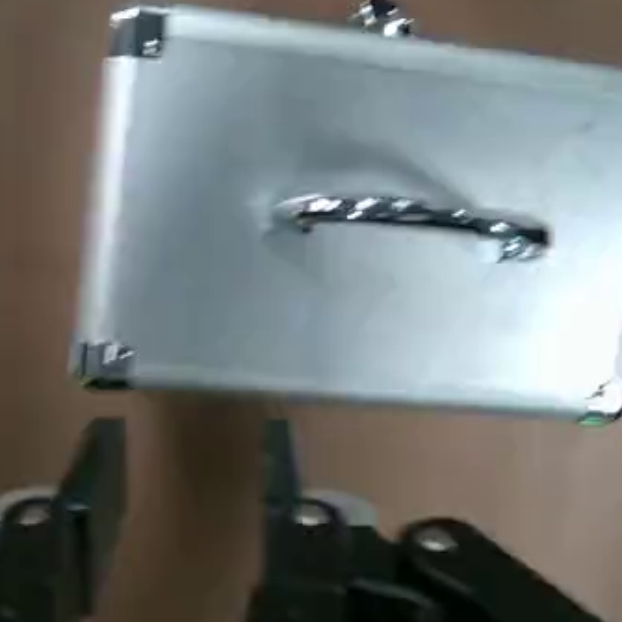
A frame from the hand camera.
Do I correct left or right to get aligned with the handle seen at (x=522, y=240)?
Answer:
The lateral correction needed for the handle seen at (x=522, y=240) is to the right.
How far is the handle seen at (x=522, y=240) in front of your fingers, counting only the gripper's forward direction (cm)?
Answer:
Looking down the gripper's axis, the fingertips are behind the handle seen at (x=522, y=240) by 14.4 cm.
